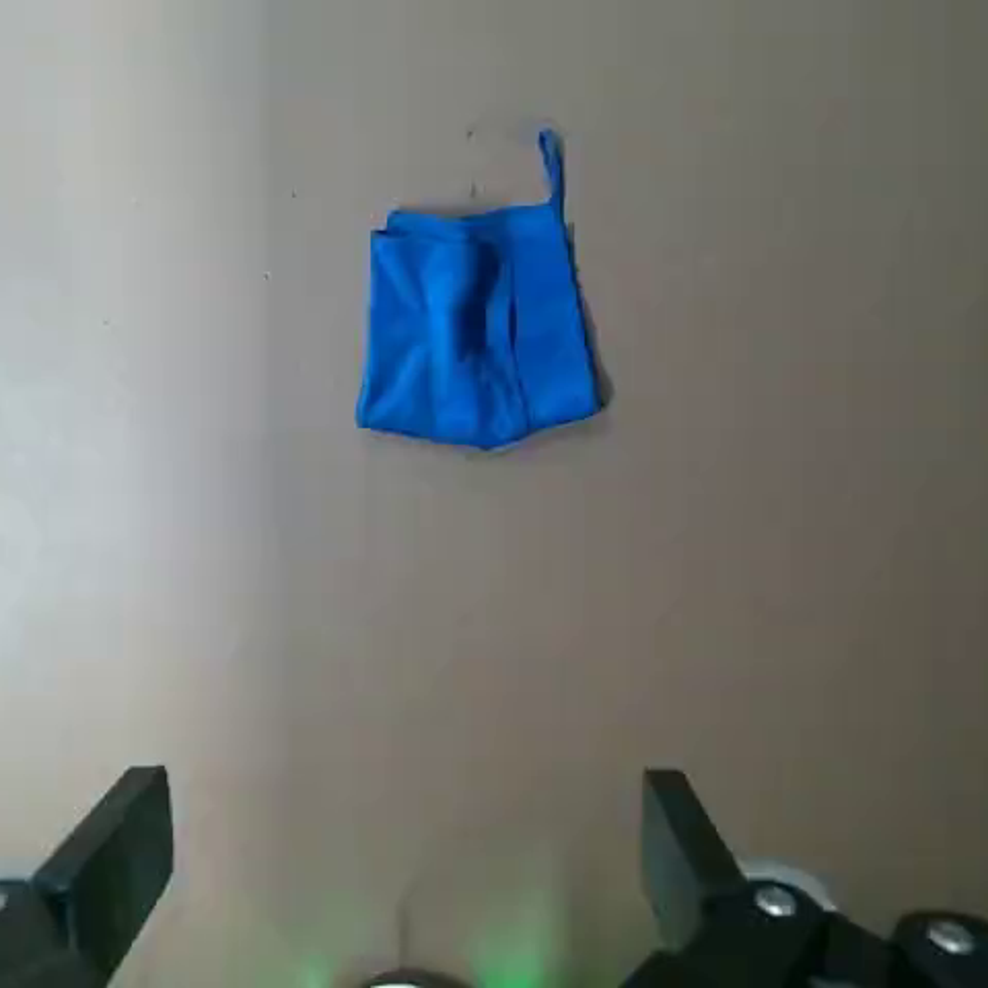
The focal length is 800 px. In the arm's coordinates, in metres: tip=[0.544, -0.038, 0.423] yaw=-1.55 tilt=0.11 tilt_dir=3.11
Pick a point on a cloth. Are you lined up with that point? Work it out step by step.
Cloth: at (478, 355)
Where the gripper would land: (448, 443)
Error right in the picture ≈ 0.021 m
Error up in the picture ≈ 0.060 m
Picture right, in the arm's axes = (cos(yaw), sin(yaw)) = (cos(-1.55), sin(-1.55)) = (0.021, -1.000)
Picture up, in the arm's axes = (-sin(yaw), cos(yaw)) = (1.000, 0.021)
Move = error right × picture right + error up × picture up = 0.021 × (0.021, -1.000) + 0.060 × (1.000, 0.021) = (0.060, -0.020) m
Goal = tip + move = (0.544, -0.038) + (0.060, -0.020) = (0.604, -0.058) m
Distance to move = √(0.060² + (-0.020)²) = 0.063 m
Lined up (within 0.02 m)? 0.063 ≥ 0.02, so no
